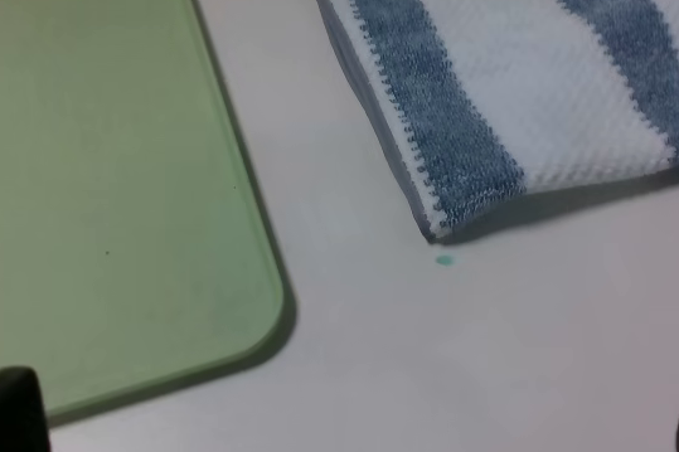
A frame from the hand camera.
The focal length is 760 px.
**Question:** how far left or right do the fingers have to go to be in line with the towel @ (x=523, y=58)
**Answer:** For the towel @ (x=523, y=58): 12 centimeters right.

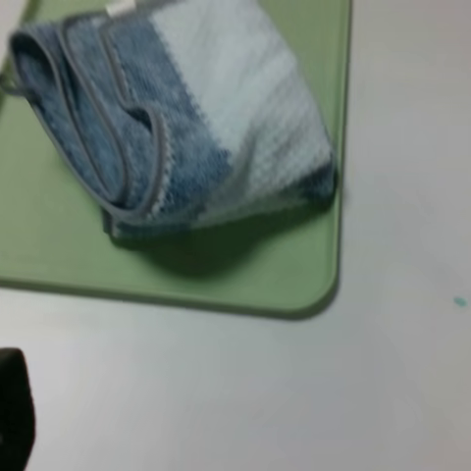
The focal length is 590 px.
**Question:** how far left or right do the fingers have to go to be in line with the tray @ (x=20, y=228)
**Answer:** For the tray @ (x=20, y=228): 16 centimeters left.

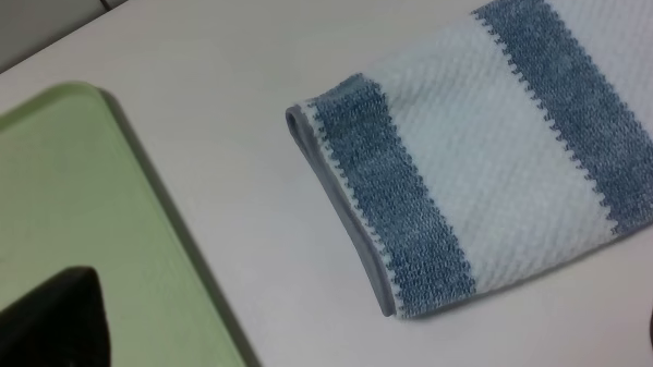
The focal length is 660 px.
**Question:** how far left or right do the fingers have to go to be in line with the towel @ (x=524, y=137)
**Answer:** For the towel @ (x=524, y=137): 11 centimeters right.

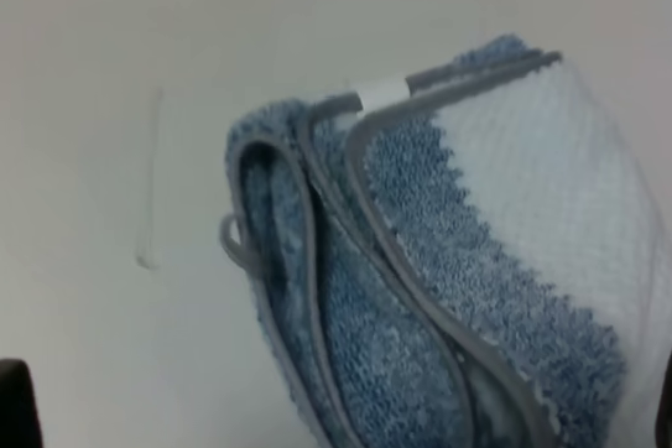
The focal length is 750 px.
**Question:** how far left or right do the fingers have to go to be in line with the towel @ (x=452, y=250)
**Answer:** For the towel @ (x=452, y=250): 4 centimeters right.

